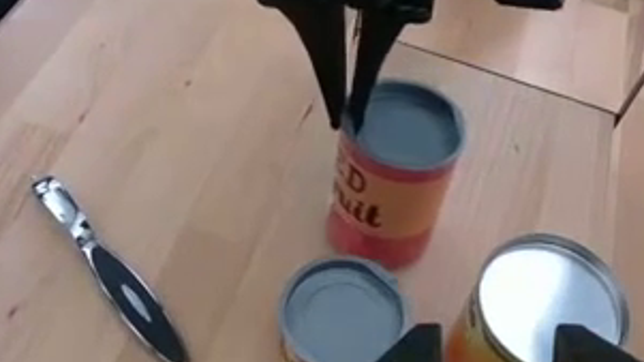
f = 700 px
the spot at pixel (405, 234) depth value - 15 in
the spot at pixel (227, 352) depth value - 15 in
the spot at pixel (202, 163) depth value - 19 in
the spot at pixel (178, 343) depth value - 16 in
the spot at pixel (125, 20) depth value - 22 in
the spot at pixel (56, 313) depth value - 16 in
